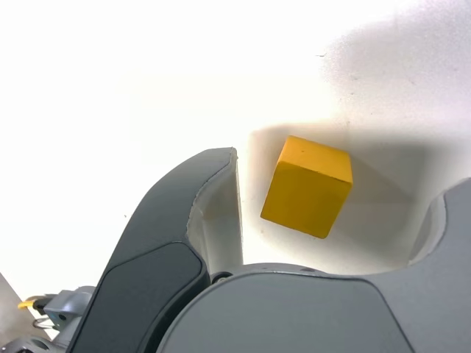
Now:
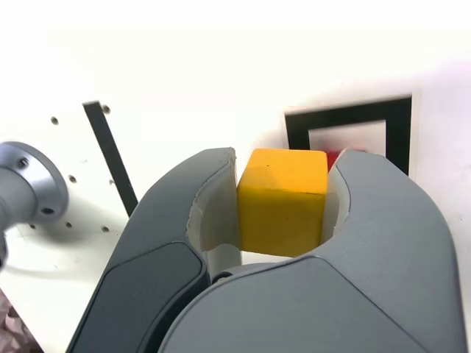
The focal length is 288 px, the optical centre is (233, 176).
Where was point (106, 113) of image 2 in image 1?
hidden
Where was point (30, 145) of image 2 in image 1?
hidden
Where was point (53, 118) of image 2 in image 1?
hidden
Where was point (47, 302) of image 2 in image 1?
out of view
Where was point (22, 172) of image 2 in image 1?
hidden
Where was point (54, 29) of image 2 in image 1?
hidden
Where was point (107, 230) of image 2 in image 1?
out of view
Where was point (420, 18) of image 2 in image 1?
out of view
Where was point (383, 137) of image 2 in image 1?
out of view
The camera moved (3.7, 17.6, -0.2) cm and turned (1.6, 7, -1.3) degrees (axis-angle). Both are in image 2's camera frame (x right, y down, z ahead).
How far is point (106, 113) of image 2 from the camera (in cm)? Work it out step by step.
In image 1: hidden, so can't triangulate
Depth ≈ 27.8 cm
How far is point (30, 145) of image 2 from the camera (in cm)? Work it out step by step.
In image 1: hidden, so can't triangulate
Depth ≈ 31.3 cm
